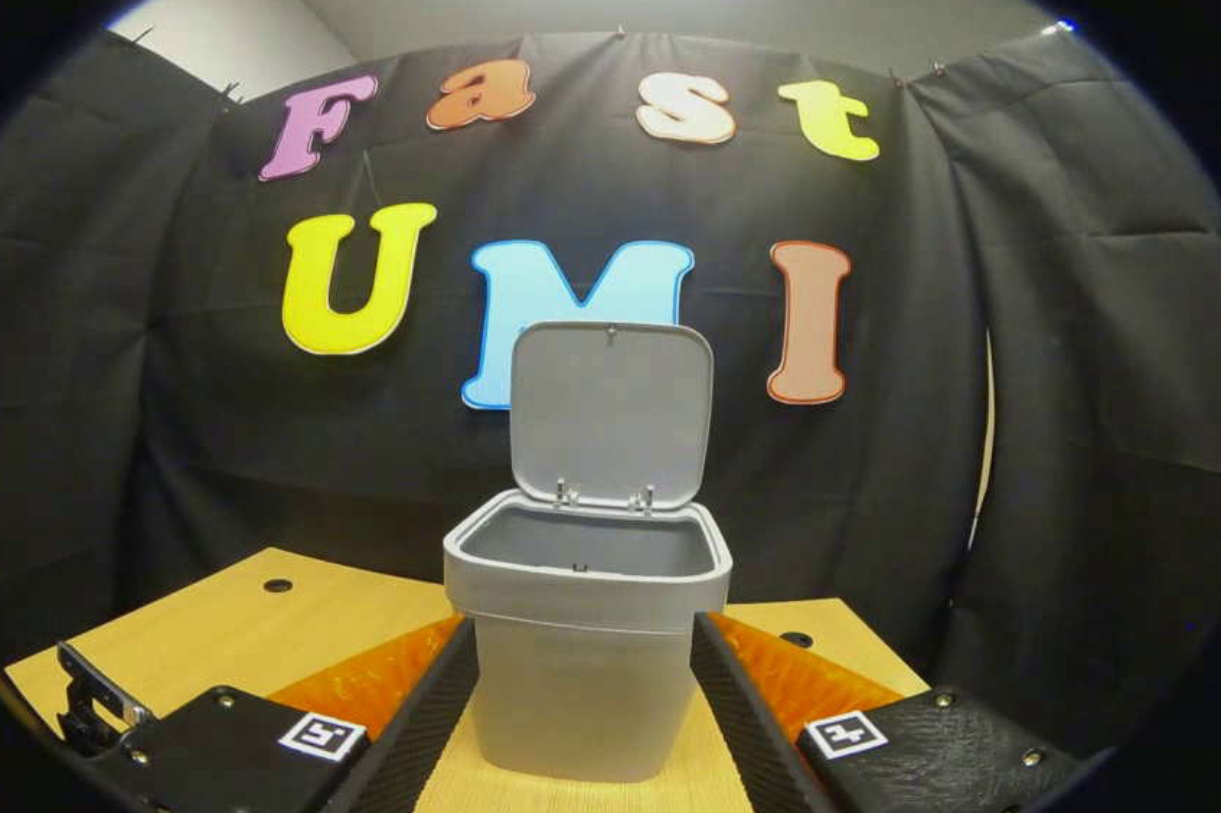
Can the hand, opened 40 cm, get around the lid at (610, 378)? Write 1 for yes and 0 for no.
1
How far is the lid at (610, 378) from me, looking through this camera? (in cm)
Along the camera's viewing axis, the lid at (610, 378) is 42.8 cm out.
